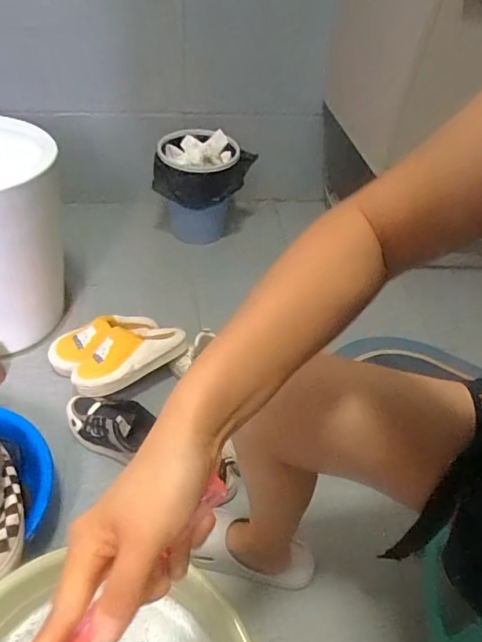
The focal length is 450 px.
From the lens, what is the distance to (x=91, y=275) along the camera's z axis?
1.30 metres

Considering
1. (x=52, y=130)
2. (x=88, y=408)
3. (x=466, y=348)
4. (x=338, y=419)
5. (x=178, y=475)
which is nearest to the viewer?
(x=178, y=475)

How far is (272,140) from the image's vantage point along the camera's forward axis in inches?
52.97

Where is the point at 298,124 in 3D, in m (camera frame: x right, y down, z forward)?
(0.163, -0.548, 1.414)

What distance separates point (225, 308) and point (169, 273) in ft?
0.84

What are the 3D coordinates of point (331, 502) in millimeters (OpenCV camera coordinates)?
(163, 326, 778)

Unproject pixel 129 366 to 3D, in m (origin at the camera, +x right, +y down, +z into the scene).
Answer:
(-0.225, 0.096, 0.905)

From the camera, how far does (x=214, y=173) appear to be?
1228mm

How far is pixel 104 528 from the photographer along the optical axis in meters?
0.23

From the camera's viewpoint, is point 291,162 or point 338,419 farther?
point 291,162

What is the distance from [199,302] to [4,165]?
2.296ft

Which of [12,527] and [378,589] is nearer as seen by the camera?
[12,527]

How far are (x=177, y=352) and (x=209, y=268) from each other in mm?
594

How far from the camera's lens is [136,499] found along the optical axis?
0.23m

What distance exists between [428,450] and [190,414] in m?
0.31

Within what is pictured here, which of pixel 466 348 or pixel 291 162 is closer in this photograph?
pixel 466 348

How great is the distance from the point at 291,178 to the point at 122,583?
4.645 feet

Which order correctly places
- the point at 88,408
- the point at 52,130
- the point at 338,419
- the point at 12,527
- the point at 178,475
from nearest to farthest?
the point at 178,475, the point at 338,419, the point at 12,527, the point at 88,408, the point at 52,130

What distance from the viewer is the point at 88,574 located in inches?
8.75

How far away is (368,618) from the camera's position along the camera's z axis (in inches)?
26.62

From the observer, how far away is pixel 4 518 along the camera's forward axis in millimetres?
628

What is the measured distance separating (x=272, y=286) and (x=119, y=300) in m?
1.11

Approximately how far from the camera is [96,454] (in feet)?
2.78
